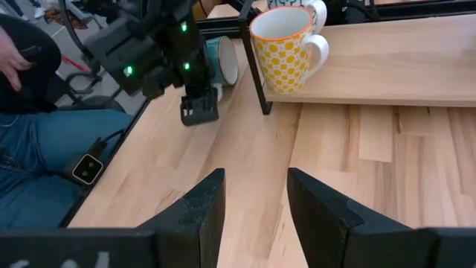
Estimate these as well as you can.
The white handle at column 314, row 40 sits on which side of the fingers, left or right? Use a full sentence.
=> Horizontally, the white handle at column 314, row 40 is offset from the gripper to the right.
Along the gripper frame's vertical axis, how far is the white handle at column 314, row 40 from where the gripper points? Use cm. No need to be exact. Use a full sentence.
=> The gripper's vertical error to the white handle at column 314, row 40, expressed in its own frame, is 6 cm up.
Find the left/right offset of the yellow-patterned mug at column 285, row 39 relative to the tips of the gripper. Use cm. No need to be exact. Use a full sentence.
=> The lateral move that lines the hand up with the yellow-patterned mug at column 285, row 39 is 5 cm right.
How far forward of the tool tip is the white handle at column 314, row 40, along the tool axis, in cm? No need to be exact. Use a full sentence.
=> The fingertips would draw even with the white handle at column 314, row 40 after a forward move of 23 cm.
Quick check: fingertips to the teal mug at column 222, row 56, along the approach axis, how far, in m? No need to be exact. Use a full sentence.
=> Ignoring sideways offset, the teal mug at column 222, row 56 is ahead of the fingertips along the tool axis by 0.38 m.
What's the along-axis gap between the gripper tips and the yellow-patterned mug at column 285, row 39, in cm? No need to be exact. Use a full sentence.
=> Measured along the approach axis, the fingertips are short of the yellow-patterned mug at column 285, row 39 by 23 cm.
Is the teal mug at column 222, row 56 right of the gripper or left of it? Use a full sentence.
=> In this image, the teal mug at column 222, row 56 sits on the gripper's left.
